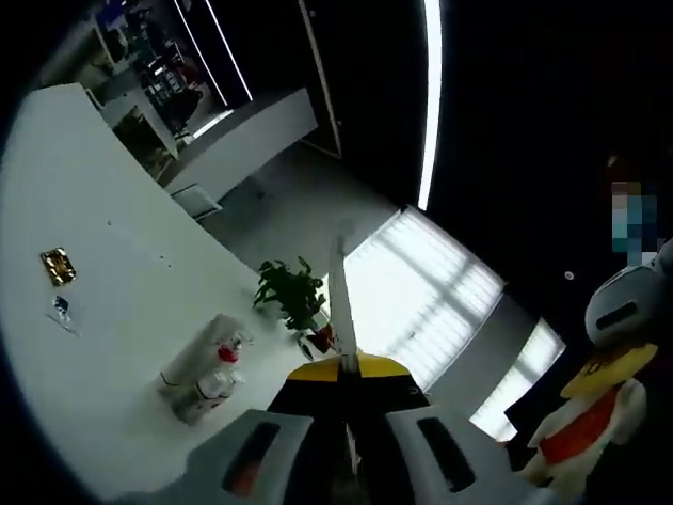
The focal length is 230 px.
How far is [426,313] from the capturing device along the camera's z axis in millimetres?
2344

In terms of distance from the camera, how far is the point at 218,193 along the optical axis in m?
2.736

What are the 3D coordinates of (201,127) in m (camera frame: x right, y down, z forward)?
(-3.234, -2.940, 4.020)

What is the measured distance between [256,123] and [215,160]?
696 millimetres

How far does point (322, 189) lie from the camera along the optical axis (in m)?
3.282

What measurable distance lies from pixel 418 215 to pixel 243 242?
2.500 metres

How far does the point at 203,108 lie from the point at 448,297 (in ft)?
20.432

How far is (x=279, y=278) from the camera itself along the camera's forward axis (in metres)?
1.045

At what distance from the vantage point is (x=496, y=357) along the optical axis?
1.873 m

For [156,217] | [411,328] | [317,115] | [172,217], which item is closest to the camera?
[156,217]

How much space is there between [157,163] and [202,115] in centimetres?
246.8

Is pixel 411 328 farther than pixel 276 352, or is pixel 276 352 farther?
pixel 411 328

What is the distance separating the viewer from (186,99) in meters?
2.639

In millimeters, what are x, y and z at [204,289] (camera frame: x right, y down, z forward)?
(-436, 123, 643)

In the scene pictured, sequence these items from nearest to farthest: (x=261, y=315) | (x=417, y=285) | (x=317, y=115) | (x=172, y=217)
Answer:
(x=172, y=217)
(x=261, y=315)
(x=417, y=285)
(x=317, y=115)

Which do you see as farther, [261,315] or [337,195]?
[337,195]

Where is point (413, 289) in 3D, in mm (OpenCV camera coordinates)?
(893, 436, 2494)

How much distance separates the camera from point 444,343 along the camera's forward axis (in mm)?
2152

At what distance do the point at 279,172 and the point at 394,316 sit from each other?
2866mm

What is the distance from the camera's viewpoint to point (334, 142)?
11.085 ft

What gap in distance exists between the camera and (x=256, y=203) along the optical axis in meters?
3.336

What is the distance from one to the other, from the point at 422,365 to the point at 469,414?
34.14 inches

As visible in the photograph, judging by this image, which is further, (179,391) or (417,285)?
(417,285)
